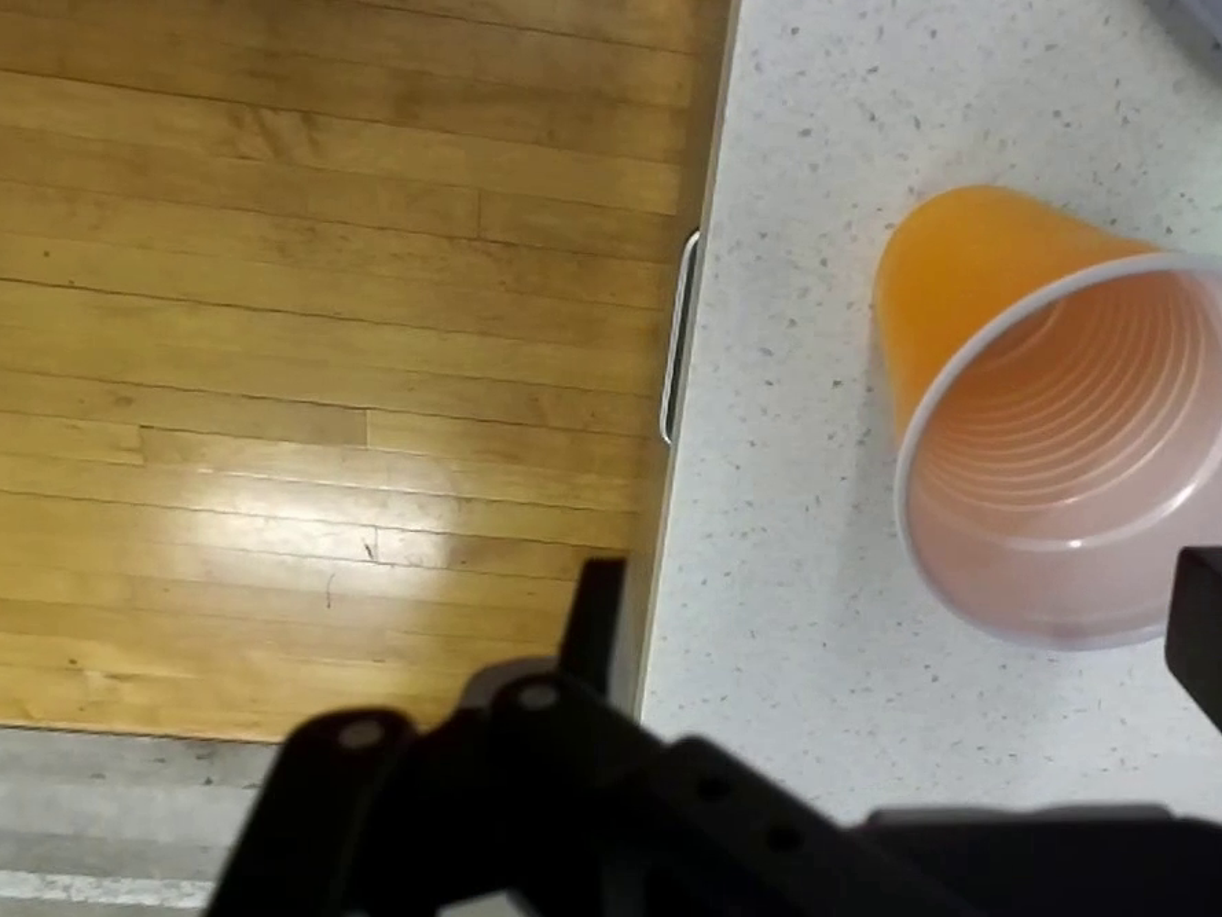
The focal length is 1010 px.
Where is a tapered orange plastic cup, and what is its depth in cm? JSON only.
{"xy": [1122, 382], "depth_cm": 26.9}
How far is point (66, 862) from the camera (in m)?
1.647
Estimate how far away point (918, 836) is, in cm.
9.6
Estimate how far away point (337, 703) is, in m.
1.486
